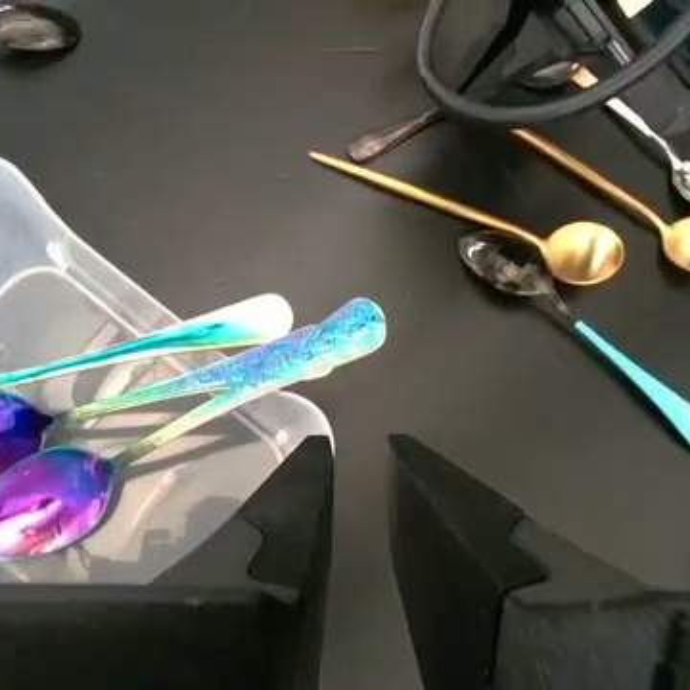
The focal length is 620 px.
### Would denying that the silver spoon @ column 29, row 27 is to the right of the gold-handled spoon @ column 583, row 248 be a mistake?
no

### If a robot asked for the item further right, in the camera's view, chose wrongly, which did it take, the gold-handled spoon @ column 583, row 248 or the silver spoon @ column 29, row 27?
the silver spoon

